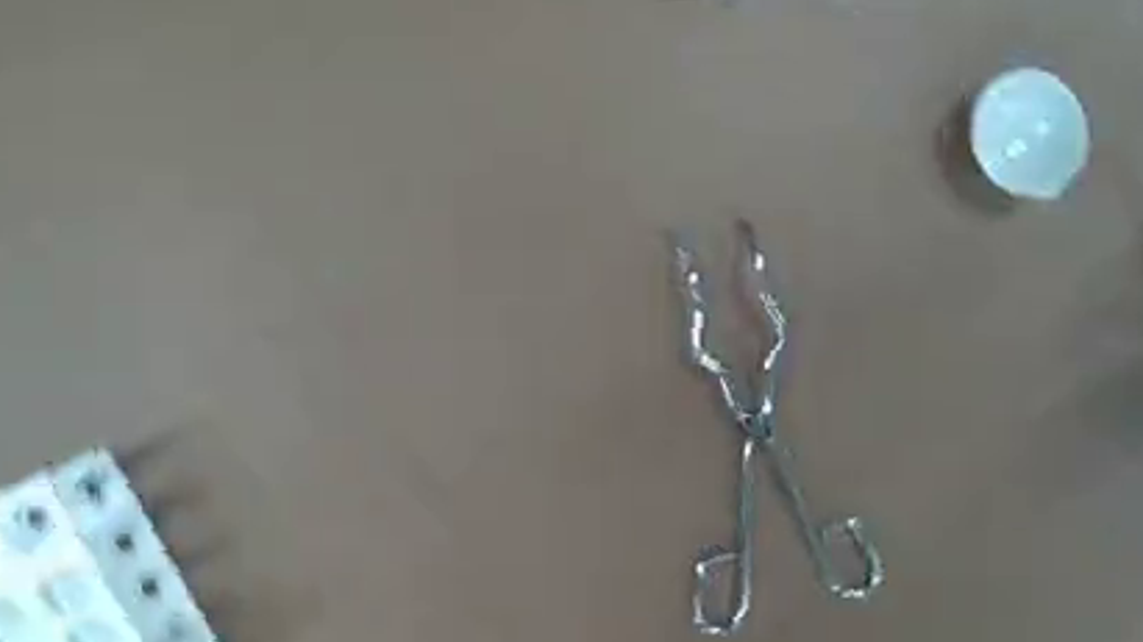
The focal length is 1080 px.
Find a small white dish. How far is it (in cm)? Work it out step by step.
Pixel: (1027, 118)
Endpoints: (985, 88), (1075, 178)
Size in pixels = sqrt((1075 - 985)^2 + (178 - 88)^2) = 127 px
True size ≈ 7.2 cm
Distance = focal length * true size / size in pixels = 1080 * 7.2 / 127 = 61.2 cm
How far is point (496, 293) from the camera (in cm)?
58.9
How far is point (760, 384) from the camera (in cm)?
60.8
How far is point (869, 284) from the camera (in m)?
0.610
